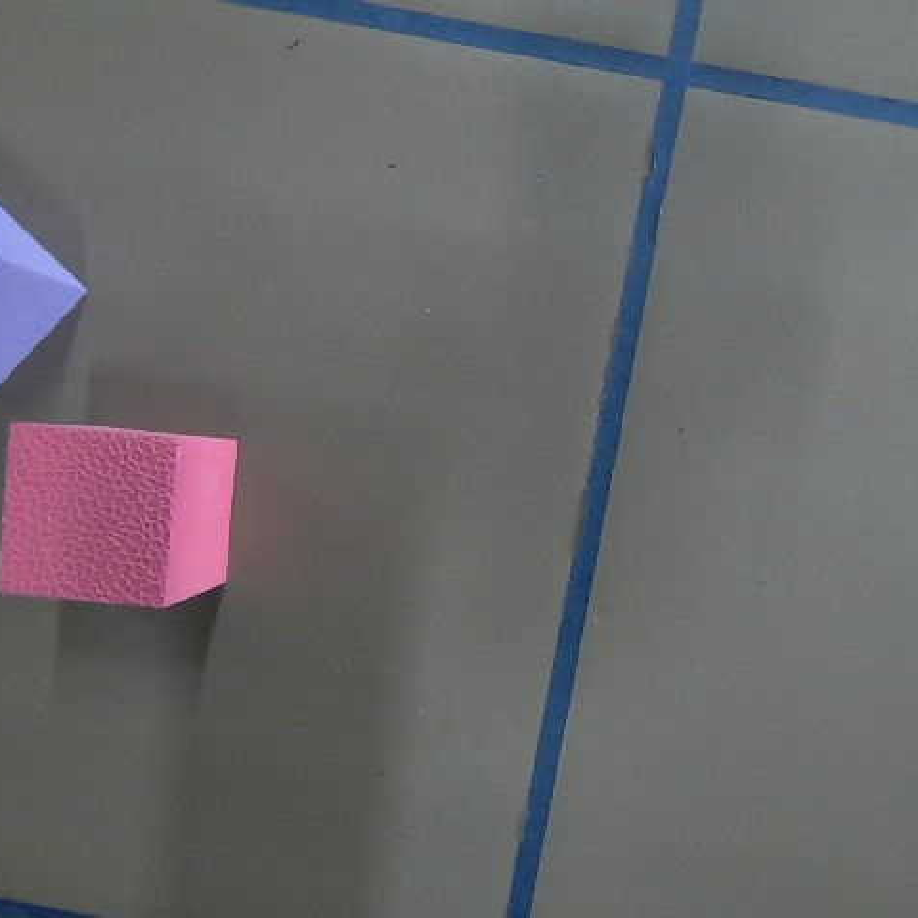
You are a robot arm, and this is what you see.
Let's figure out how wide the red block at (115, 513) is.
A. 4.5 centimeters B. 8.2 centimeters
B
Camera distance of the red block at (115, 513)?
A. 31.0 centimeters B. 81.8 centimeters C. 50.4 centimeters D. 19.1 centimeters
A
